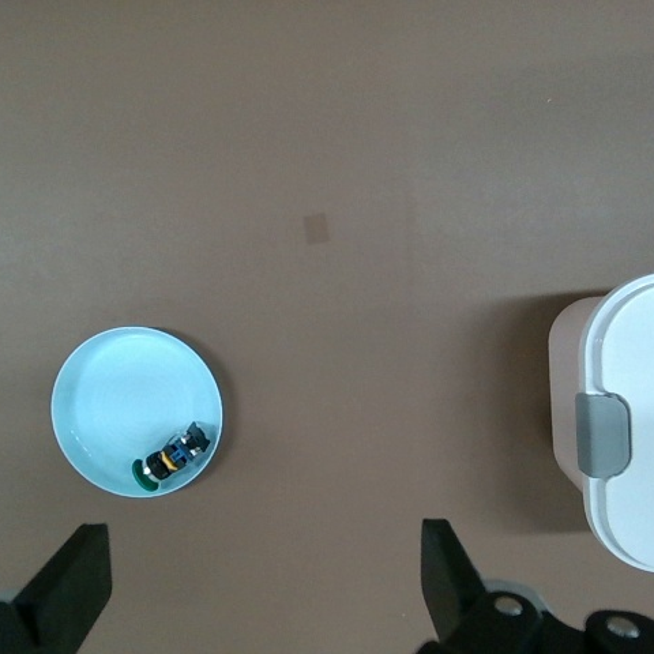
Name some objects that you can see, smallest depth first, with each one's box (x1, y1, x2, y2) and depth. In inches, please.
1. small toy figure: [132, 422, 210, 490], 21.2 in
2. light blue plate: [52, 327, 222, 497], 22.6 in

